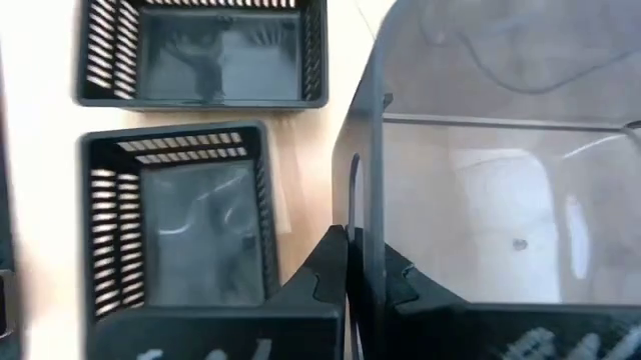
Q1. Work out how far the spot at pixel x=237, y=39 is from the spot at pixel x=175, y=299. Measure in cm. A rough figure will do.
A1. 21cm

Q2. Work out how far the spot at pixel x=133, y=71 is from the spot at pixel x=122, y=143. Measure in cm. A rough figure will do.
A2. 7cm

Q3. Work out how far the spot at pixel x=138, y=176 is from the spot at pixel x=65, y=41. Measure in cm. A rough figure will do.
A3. 12cm

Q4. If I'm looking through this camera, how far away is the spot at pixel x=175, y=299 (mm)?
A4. 233mm

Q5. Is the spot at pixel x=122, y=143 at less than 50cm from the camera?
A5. yes

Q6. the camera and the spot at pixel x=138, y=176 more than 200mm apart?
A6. yes

